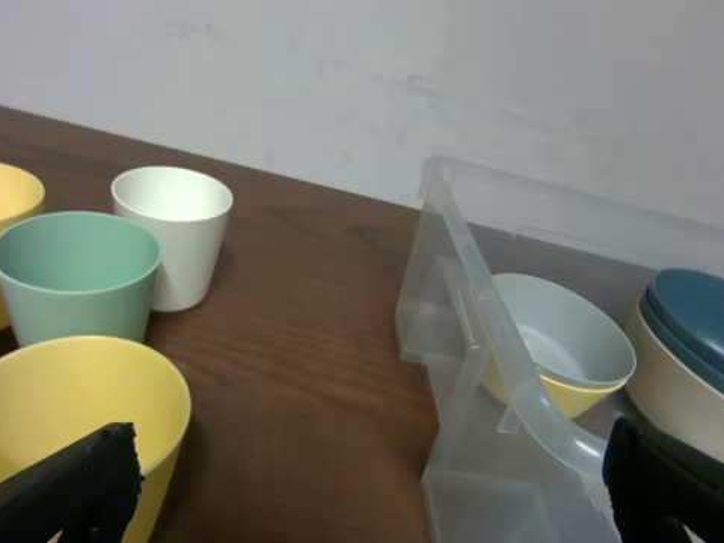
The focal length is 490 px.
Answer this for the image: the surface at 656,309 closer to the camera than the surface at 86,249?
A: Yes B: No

B

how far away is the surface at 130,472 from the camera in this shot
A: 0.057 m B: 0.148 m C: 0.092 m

C

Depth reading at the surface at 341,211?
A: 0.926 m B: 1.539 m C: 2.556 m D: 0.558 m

D

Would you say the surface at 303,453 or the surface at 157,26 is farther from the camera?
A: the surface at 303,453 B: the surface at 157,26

B

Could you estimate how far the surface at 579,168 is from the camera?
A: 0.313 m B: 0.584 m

B

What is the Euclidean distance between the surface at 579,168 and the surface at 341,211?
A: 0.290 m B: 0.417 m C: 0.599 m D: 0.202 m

A

